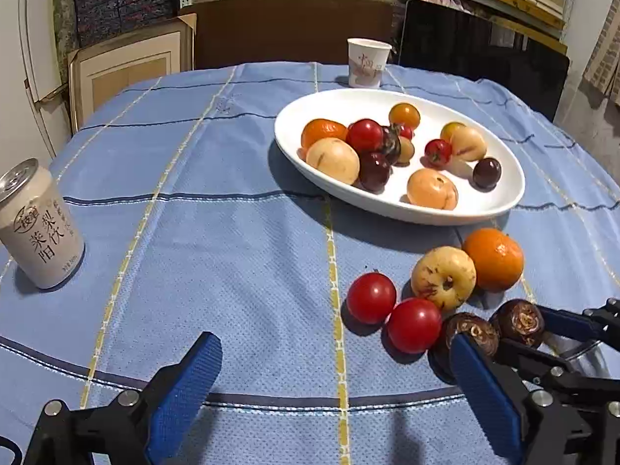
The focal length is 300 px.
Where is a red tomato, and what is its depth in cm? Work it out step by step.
Position in the image: (370, 302)
Opposite edges: (356, 318), (387, 277)
Span in pixels = sqrt((387 - 356)^2 + (318 - 277)^2) = 51 px
Physical span: about 2.9 cm
Depth = focal length * physical span / span in pixels = 300 * 2.9 / 51 = 17.1 cm
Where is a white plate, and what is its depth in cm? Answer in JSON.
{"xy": [346, 106], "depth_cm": 34.4}
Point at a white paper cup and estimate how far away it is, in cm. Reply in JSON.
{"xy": [368, 55], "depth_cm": 40.2}
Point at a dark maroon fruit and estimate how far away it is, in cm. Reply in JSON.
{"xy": [488, 168], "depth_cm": 26.0}
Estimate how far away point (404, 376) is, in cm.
16.0
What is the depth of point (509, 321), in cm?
16.6
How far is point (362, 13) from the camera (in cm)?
96.4
